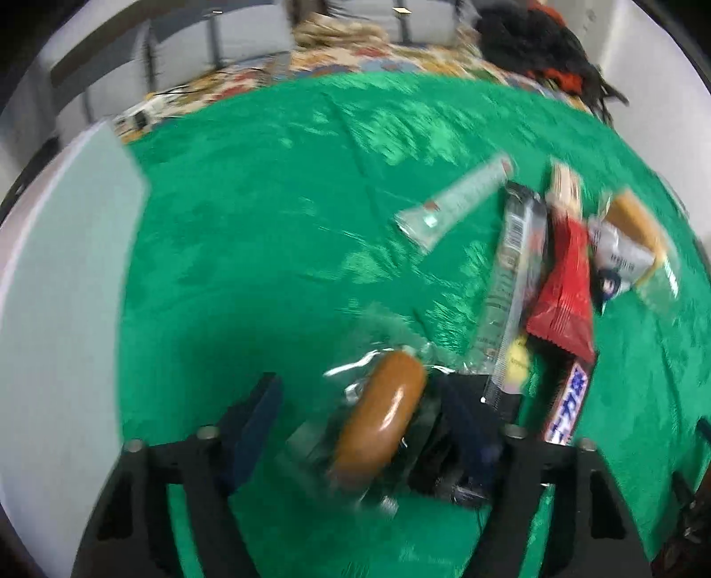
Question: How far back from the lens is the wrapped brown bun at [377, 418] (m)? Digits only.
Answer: 0.105

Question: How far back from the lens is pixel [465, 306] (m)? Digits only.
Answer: 0.144

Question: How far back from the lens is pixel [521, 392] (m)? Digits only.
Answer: 0.123

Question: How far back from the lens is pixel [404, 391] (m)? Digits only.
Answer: 0.111

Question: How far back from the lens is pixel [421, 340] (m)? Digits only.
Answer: 0.136

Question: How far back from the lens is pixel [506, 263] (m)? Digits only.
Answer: 0.144

